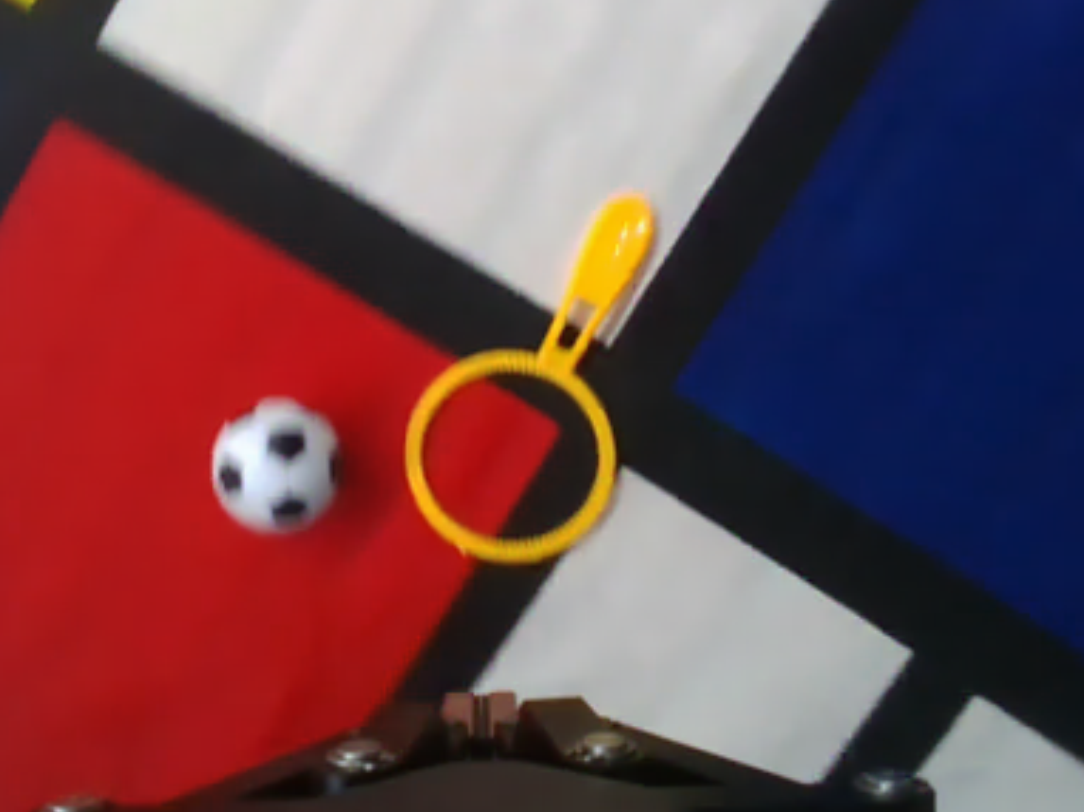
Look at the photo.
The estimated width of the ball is 33 mm.
